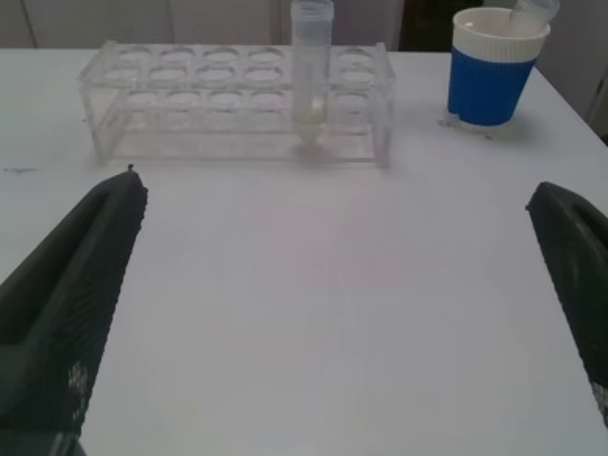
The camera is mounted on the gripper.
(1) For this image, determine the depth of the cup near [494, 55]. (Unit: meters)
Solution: It's roughly 0.405 m from the lens.
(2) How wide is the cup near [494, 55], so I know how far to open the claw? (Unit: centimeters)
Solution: Something like 6.3 cm.
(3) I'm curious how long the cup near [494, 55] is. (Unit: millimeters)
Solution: Roughly 105 mm.
